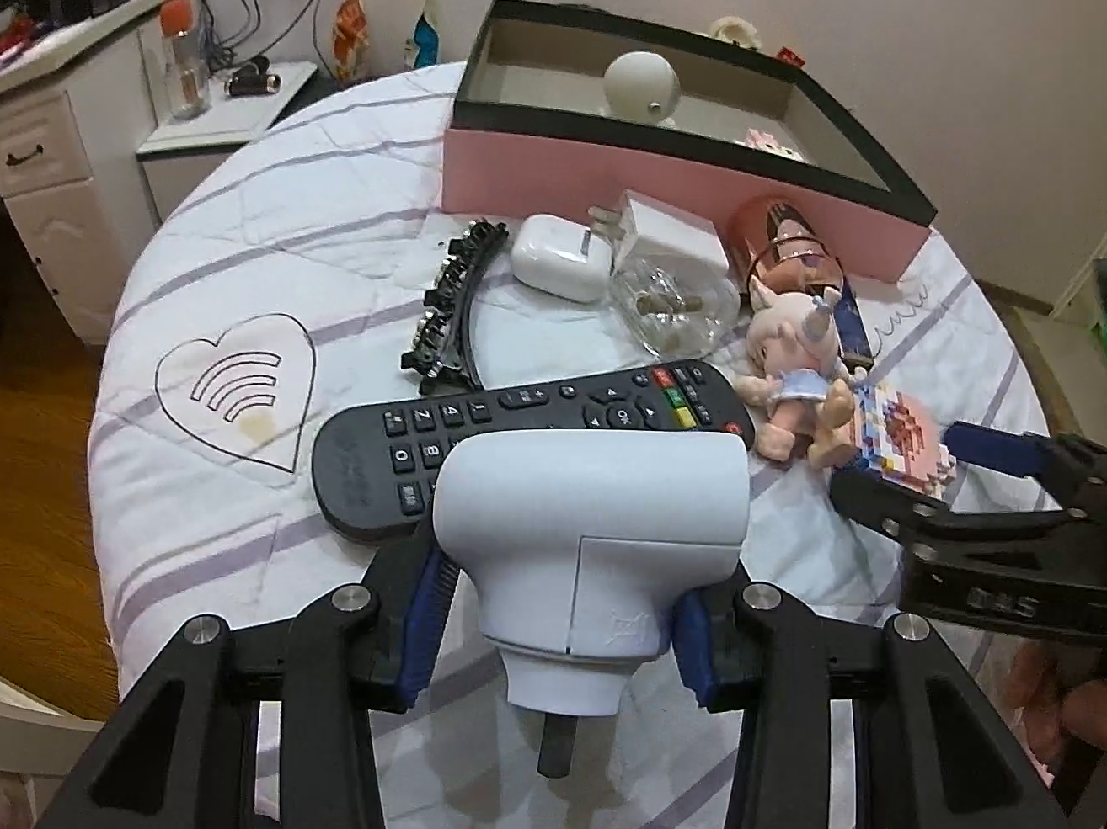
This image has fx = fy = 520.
Sorting the black remote seen at 366,465 and the white charger seen at 665,231 by pixel row counted from the top, smallest first, which ends up first in the list: the white charger seen at 665,231 or the black remote seen at 366,465? -> the white charger
Numbering the items starting from the image's right edge, which gets number 1, the black hair clip seen at 448,309 or the doll seen at 799,359? -> the doll
In a copy of this image mirrored left-to-right, is the white charger seen at 665,231 to the right or left of the black remote seen at 366,465? -> left
A tight bounding box around the doll seen at 799,359 must grow to also include the black hair clip seen at 448,309. Which side edge has to be pushed outward, the right or left one? -> left
Someone behind the camera is looking at the black remote seen at 366,465. Which way should they turn their head to see the pink brick model seen at 905,434, right or left? -> right
